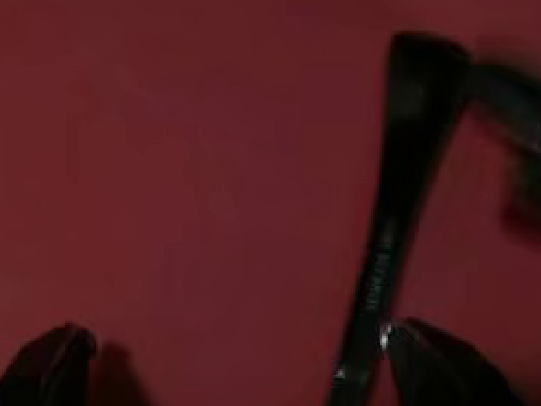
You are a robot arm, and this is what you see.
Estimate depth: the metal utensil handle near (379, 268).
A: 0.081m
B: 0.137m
B: 0.137m
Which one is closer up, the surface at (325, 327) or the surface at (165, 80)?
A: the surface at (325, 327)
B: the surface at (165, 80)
A: the surface at (325, 327)
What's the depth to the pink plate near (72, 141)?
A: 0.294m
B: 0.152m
B: 0.152m
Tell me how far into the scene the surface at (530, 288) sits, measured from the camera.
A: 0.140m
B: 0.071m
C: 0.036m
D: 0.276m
A: 0.140m
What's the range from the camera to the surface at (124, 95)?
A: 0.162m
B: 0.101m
A: 0.162m
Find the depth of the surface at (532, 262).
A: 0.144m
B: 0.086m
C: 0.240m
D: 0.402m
A: 0.144m
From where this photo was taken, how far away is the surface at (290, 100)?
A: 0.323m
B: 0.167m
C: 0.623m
B: 0.167m
